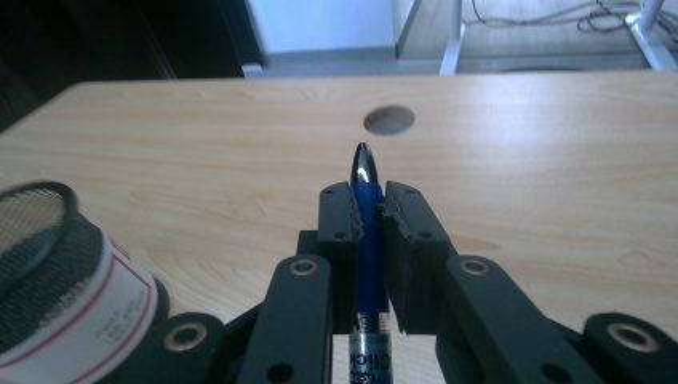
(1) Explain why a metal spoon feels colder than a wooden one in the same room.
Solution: Metal conducts heat away from your hand faster than wood does.
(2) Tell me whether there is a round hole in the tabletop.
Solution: Yes, there is.
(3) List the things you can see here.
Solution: Pen, black gripper, mesh holder with a label, wooden table, cables
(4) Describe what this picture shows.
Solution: A black gripper holds a blue pen with a silver tip above a light wooden table, with a labelled black mesh holder at the left.
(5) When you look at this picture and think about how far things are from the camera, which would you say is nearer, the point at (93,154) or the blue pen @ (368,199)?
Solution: The blue pen @ (368,199).
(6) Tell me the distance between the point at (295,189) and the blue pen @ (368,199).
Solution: 19.1cm.
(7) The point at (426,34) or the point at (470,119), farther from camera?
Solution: The point at (426,34).
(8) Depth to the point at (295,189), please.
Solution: 29.4cm.
